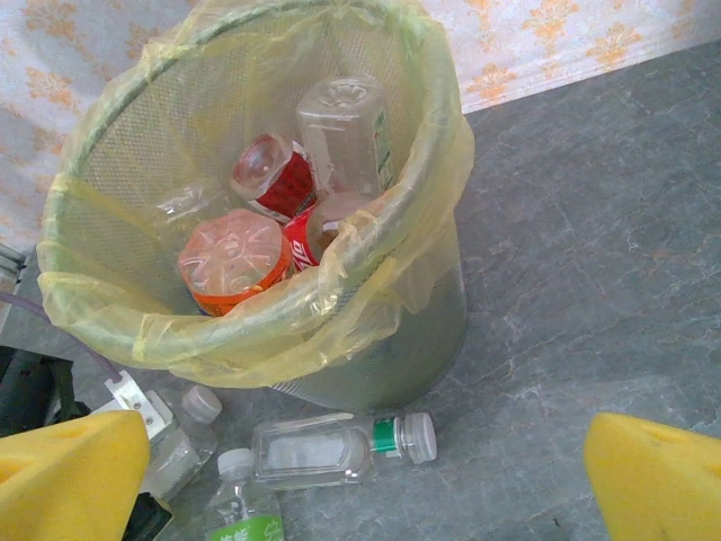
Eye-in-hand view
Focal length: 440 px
A string stretched from the spot at pixel x=507, y=273 to the desk near x=564, y=282 would measure 2.2 inches.
The range offset of the spot at pixel x=593, y=85 beyond the desk near x=564, y=282 is 4.2 inches.
The estimated depth of the bin near x=101, y=304 from the camera is 9.0 inches.
The distance from the camera to the spot at pixel x=507, y=273 is 18.1 inches.
The depth at the spot at pixel x=347, y=504 is 15.9 inches.
As far as I can tell, the spot at pixel x=622, y=34 is 19.9 inches from the camera.
The estimated distance from the bin near x=101, y=304 to the spot at pixel x=305, y=500 is 11.3 inches.
